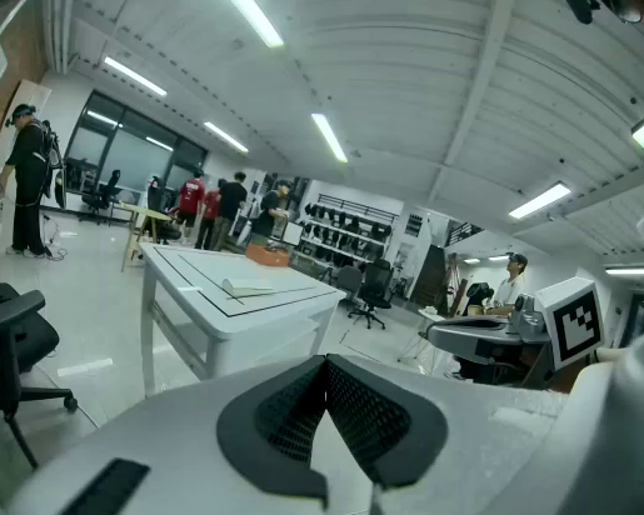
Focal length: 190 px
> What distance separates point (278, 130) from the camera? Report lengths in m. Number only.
3.34
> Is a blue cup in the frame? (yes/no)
no
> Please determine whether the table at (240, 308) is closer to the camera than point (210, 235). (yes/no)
yes
